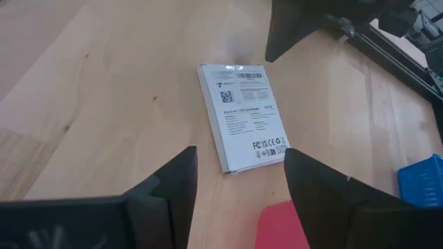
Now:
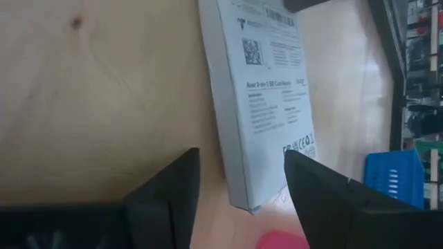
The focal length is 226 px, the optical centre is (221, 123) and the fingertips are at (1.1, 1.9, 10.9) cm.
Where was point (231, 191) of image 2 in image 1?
[221, 165]
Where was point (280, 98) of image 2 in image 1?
[249, 117]
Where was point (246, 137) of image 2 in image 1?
[224, 137]
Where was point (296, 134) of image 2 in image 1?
[265, 136]
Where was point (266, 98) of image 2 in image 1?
[237, 117]
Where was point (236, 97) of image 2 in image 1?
[217, 118]
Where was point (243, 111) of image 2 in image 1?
[222, 124]
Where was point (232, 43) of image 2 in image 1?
[213, 94]
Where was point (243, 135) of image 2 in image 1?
[222, 136]
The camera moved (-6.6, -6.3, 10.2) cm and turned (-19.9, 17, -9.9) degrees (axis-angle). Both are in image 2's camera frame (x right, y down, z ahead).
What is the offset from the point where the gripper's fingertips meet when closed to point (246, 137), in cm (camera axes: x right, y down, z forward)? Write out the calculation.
Match in image 1: (224, 137)
Lens distortion: small
Without the rotation = (224, 137) rotated by (19.9, -17, 9.9) degrees = (158, 49)
Parallax in x = 158 − 246 = -88 px
Pixels from centre = 158 − 221 = -63 px
Depth = (focal length × move right − pixels from centre × move ahead) ÷ parallax = (226 × (-6.6) − (-63) × 10.2) ÷ (-88) = (-1491.6 − (-642.6)) ÷ (-88) = -849 ÷ (-88) = 9.6 cm
Right of the camera = (x − centre x) × depth ÷ focal length = (246 − 221) × 9.6 ÷ 226 = 1.1 cm
Down from the camera = (y − centre y) × depth ÷ focal length = (137 − 123) × 9.6 ÷ 226 = 0.6 cm
Offset = (right, down, depth) − fingertips = (1.1, 0.6, 9.6) − (1.1, 1.9, 10.9) = (0.0, -1.3, -1.3) cm
Would closing now pinch that exact spot? maybe
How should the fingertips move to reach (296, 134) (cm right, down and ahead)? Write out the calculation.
Match in image 1: (265, 136)
Lens distortion: small
Without the rotation = (265, 136) rotated by (19.9, -17, 9.9) degrees = (201, 58)
Parallax in x = 201 − 296 = -95 px
Pixels from centre = 201 − 221 = -20 px
Depth = (focal length × move right − pixels from centre × move ahead) ÷ parallax = (226 × (-6.6) − (-20) × 10.2) ÷ (-95) = (-1491.6 − (-204)) ÷ (-95) = -1287.6 ÷ (-95) = 13.6 cm
Right of the camera = (x − centre x) × depth ÷ focal length = (296 − 221) × 13.6 ÷ 226 = 4.5 cm
Down from the camera = (y − centre y) × depth ÷ focal length = (134 − 123) × 13.6 ÷ 226 = 0.7 cm
Offset = (right, down, depth) − fingertips = (4.5, 0.7, 13.6) − (1.1, 1.9, 10.9) = (3.4, -1.2, 2.7) cm
Would closing now pinch that exact spot? no
